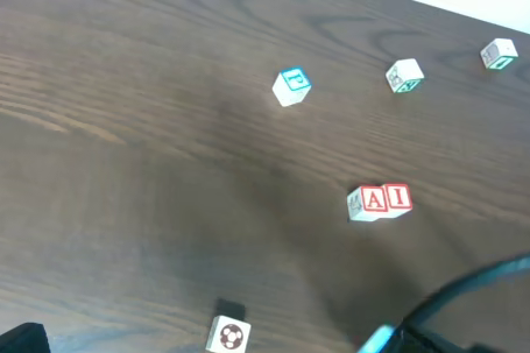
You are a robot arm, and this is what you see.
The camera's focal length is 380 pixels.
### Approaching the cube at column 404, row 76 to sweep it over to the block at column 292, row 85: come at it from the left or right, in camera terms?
Right

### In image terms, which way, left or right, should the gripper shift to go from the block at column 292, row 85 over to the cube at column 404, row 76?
Right

